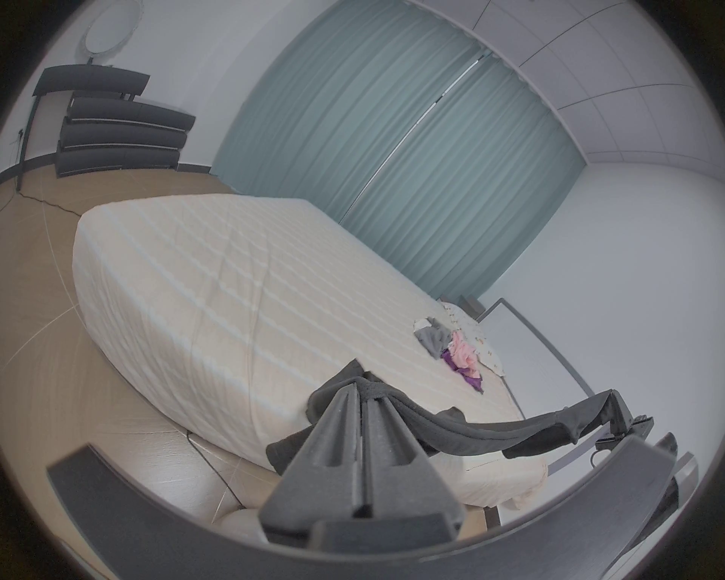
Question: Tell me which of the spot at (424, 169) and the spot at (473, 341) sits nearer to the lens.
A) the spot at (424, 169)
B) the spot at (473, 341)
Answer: B

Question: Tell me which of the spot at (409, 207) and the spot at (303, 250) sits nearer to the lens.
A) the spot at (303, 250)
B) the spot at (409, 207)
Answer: A

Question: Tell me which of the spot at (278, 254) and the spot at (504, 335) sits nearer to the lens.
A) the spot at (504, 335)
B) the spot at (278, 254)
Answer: B

